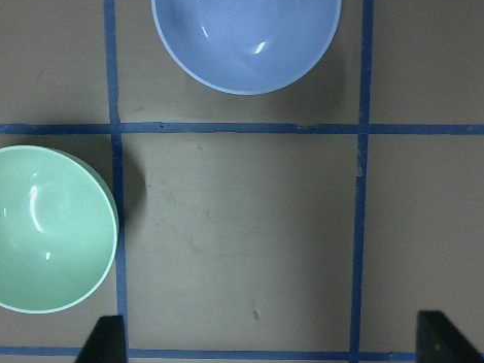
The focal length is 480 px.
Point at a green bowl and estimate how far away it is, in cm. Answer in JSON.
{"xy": [32, 215], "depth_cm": 47.2}
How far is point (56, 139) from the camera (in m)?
0.470
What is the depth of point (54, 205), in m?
0.472
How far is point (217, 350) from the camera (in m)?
0.501
